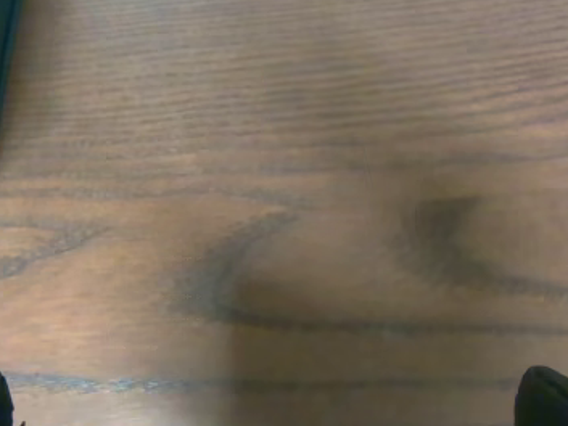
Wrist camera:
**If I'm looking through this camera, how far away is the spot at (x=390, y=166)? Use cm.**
Around 23.4 centimetres.

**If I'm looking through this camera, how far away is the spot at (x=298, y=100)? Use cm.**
Around 24.7 centimetres.

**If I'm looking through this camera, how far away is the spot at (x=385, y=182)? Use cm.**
Around 23.1 centimetres.

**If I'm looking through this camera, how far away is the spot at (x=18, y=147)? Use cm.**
Around 23.6 centimetres.

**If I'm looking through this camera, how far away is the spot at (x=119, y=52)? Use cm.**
Around 25.7 centimetres.

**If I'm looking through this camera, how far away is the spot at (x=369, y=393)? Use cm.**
Around 19.7 centimetres.

